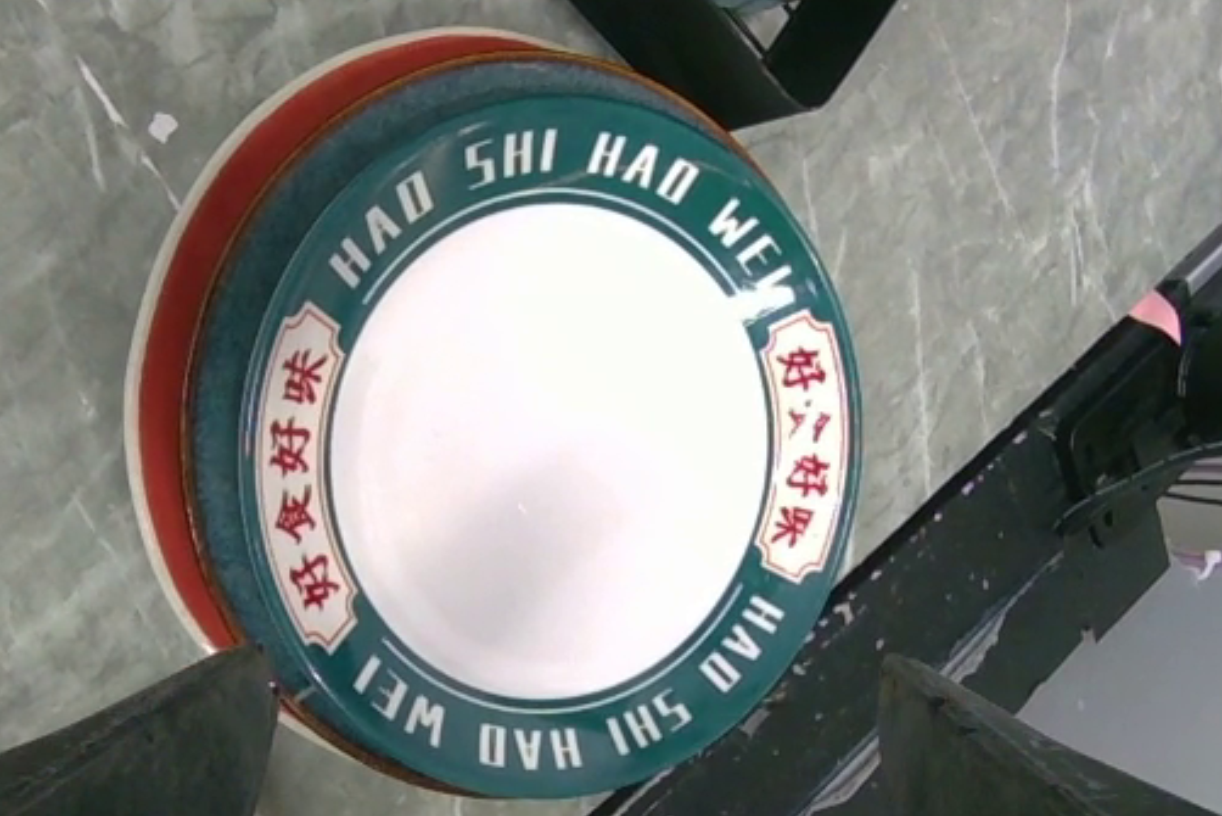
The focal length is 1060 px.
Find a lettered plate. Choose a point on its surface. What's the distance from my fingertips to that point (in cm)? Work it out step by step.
Where the fingertips would meet: at (569, 678), depth ≈ 14.9 cm
Lettered plate: at (548, 449), depth ≈ 31.5 cm
Forward = object depth - fingertip depth = 31.5 - 14.9 = 16.6 cm
Right of the fingertips ≈ -1.3 cm
Down from the fingertips ≈ -4.9 cm
Distance = √(forward² + right² + down²) = √(16.6² + (-1.3)² + (-4.9)²) = 17.4 cm
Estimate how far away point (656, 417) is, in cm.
33.2
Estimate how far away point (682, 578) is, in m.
0.344
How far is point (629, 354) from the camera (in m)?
0.323
